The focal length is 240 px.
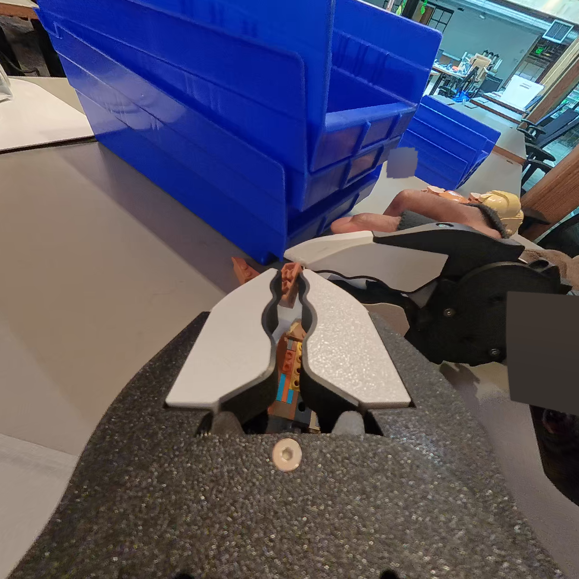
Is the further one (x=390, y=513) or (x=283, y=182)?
(x=283, y=182)

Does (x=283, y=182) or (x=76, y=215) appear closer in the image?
(x=283, y=182)

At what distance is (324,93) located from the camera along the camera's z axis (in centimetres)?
11.7

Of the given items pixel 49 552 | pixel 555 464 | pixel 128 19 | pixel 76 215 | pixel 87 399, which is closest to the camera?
pixel 49 552

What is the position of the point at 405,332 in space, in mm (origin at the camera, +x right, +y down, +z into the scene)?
(76, 29, 160)

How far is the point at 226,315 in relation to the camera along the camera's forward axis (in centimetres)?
9.3

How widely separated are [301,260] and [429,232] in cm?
7.1

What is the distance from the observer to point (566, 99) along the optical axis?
13.176ft

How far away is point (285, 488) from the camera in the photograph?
4.5cm

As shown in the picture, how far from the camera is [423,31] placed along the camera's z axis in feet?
0.74

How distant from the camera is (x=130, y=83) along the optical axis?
0.19 metres

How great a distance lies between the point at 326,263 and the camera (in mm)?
146

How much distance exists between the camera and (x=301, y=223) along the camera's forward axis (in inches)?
7.98

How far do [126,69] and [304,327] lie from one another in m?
0.23

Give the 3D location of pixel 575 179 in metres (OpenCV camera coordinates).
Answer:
(1.299, -0.500, 1.102)

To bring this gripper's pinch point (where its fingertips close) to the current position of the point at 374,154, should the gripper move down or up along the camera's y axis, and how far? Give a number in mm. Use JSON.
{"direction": "up", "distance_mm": 118}

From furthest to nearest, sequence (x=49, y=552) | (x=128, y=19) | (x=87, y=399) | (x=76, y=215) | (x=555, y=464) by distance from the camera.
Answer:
(x=76, y=215) > (x=128, y=19) > (x=87, y=399) > (x=555, y=464) > (x=49, y=552)

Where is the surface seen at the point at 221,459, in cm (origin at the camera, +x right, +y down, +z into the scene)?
(-1.4, 3.4, 4.9)

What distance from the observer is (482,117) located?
6.604 ft

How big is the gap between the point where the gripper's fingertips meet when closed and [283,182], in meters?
0.06

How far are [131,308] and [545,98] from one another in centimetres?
637.7

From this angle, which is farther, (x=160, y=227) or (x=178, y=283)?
(x=160, y=227)

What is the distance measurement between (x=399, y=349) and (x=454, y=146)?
723 mm

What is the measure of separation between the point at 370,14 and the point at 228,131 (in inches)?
8.60

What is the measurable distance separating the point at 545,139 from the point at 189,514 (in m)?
4.58

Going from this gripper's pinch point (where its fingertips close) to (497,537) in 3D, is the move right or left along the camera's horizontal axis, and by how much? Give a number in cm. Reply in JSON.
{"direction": "right", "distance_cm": 3.5}

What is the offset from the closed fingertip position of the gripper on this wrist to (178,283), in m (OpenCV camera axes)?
(-0.089, 0.004, 0.052)
